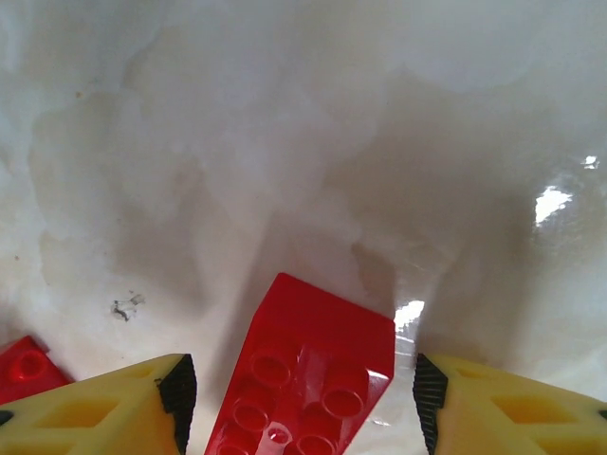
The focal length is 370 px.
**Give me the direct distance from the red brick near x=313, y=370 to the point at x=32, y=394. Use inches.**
4.0in

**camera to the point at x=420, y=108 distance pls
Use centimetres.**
7.2cm

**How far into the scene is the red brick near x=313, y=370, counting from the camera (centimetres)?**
7.8cm

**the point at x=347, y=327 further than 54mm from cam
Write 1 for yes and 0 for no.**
1

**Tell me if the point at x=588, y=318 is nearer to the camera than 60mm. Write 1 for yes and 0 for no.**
0

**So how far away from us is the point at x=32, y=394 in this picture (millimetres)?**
119mm

